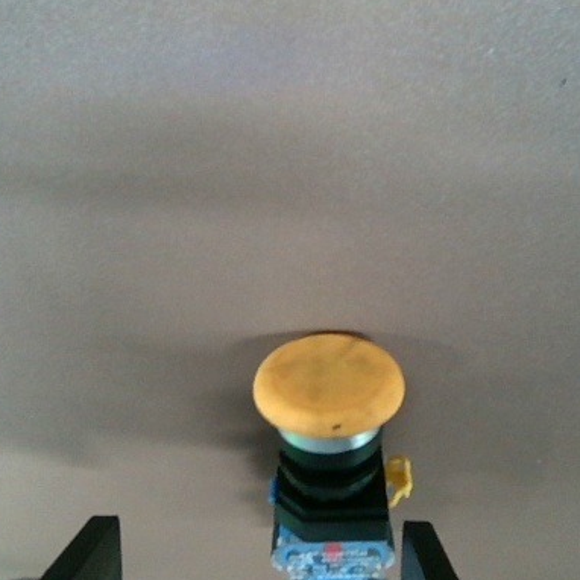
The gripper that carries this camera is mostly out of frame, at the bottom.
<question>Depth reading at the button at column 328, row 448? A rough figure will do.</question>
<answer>0.15m</answer>
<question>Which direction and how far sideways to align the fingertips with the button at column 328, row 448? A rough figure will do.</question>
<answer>right by 0.02m</answer>
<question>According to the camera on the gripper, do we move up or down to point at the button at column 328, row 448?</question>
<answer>up</answer>
